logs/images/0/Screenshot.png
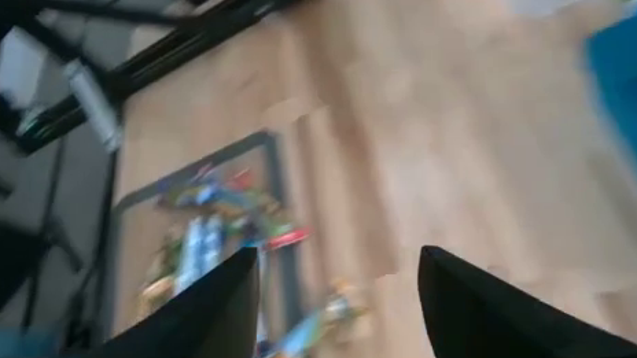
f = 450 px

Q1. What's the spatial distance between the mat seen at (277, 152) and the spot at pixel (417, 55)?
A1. about 20.1 cm

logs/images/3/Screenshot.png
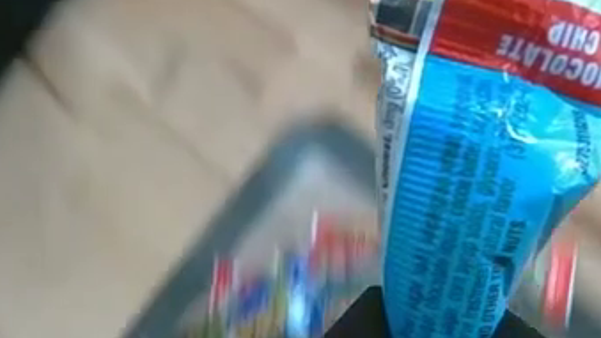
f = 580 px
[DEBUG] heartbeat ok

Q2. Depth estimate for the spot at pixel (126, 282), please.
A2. about 36.0 cm

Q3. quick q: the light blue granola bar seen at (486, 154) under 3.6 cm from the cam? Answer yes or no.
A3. no

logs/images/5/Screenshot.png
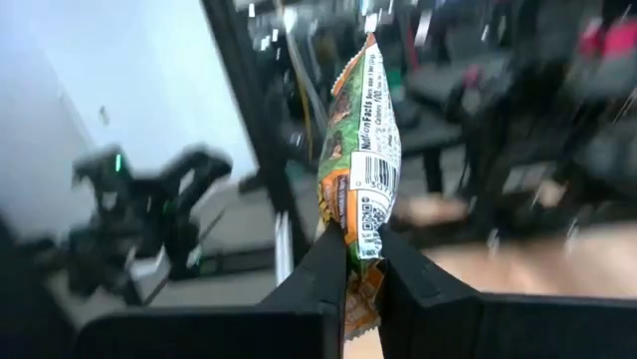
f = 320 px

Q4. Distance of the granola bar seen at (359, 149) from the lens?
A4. about 10.5 cm

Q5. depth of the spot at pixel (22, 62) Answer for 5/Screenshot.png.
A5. about 225.5 cm

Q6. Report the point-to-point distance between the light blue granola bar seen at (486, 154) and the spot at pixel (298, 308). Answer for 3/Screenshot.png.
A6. about 24.4 cm

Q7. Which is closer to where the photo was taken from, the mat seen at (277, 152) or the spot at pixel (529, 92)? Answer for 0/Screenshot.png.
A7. the spot at pixel (529, 92)

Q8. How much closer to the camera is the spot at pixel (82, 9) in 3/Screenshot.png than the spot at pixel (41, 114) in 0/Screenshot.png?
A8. 41.6 cm

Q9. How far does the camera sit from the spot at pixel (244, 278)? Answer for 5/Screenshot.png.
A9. about 59.7 cm

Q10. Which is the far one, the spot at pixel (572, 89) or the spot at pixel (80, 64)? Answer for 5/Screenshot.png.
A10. the spot at pixel (80, 64)

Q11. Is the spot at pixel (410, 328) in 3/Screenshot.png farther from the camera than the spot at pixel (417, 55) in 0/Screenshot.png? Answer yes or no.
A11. no

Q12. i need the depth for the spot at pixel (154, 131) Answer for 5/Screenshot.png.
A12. about 277.1 cm

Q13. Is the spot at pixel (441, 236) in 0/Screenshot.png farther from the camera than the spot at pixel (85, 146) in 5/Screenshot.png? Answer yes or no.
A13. no

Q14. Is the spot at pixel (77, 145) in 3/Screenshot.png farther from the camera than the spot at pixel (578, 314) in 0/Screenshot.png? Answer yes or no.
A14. yes

